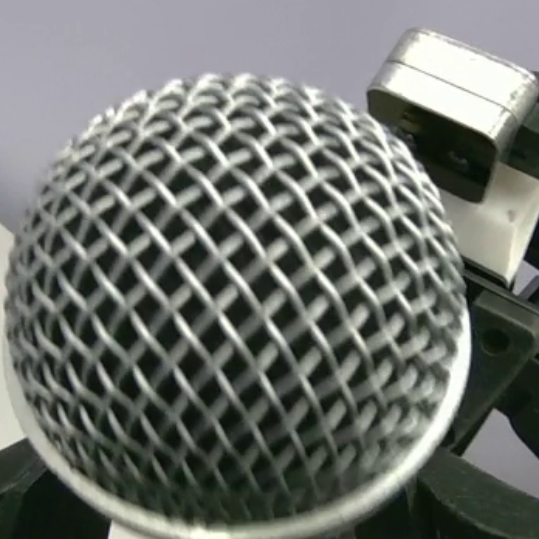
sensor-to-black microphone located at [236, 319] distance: 6.5cm
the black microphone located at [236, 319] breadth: 5.9cm
